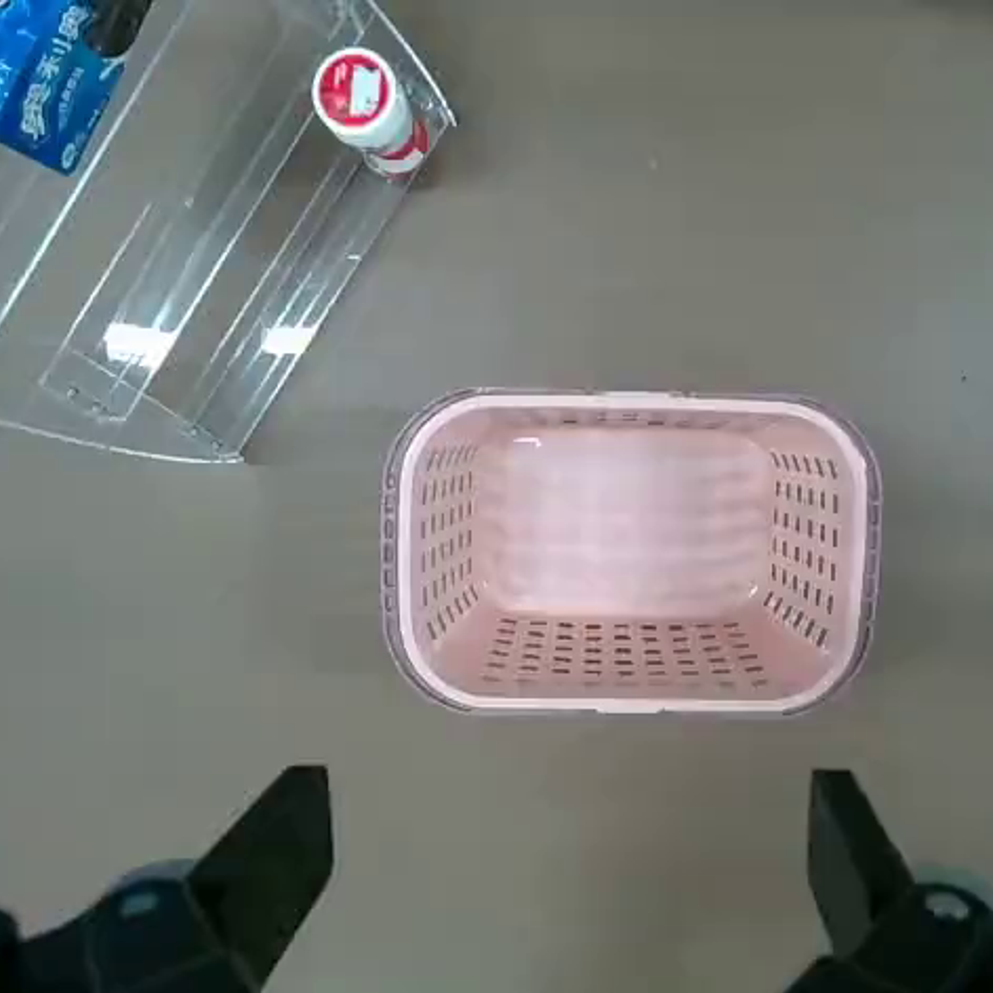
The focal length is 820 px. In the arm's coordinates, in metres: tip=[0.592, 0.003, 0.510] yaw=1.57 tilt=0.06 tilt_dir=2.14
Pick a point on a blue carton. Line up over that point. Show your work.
Blue carton: at (32, 80)
Where the gripper would land: (584, 521)
Offset right in the image ~ -0.257 m
Offset up in the image ~ 0.236 m
Image right, in the arm's axes = (cos(yaw), sin(yaw)) = (cos(1.57), sin(1.57)) = (0.001, 1.000)
Image up, in the arm's axes = (-sin(yaw), cos(yaw)) = (-1.000, 0.001)
Move = offset right * image right + offset up * image up = -0.257 * (0.001, 1.000) + 0.236 * (-1.000, 0.001) = (-0.236, -0.257) m
Target = tip + move = (0.592, 0.003) + (-0.236, -0.257) = (0.356, -0.254) m
Distance to move = sqrt((-0.236)**2 + (-0.257)**2) = 0.349 m
Already lined up (within 0.02 m)? 0.349 >= 0.02, so no
